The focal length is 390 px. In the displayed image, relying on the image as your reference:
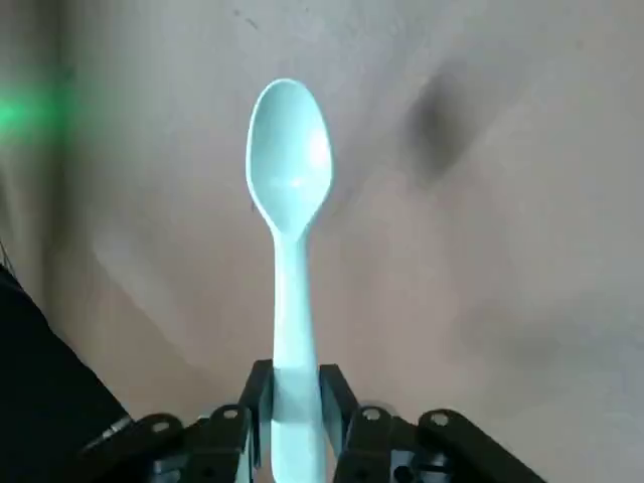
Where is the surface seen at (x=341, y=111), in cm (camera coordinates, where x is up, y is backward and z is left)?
(6.4, -18.8, -0.9)

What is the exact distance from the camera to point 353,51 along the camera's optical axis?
173mm

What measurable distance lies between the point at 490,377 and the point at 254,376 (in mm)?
130

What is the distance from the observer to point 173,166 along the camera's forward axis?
0.921 feet

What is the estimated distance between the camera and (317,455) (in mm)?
133

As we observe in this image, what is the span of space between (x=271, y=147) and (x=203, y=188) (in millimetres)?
139

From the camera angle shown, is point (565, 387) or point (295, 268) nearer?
point (295, 268)

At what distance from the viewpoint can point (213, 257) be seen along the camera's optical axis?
295 millimetres

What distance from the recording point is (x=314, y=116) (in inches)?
5.64

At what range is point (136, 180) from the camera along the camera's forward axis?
12.49 inches

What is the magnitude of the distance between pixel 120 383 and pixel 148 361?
0.143m

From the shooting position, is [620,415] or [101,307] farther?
[101,307]

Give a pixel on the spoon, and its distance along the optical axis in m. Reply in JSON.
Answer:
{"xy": [289, 231], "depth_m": 0.144}

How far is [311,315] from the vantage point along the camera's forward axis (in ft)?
0.479

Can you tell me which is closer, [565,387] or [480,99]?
[480,99]

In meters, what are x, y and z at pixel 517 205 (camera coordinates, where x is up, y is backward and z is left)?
(0.015, -0.160, -0.080)

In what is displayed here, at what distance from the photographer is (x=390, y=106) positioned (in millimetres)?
174

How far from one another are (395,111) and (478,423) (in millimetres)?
172
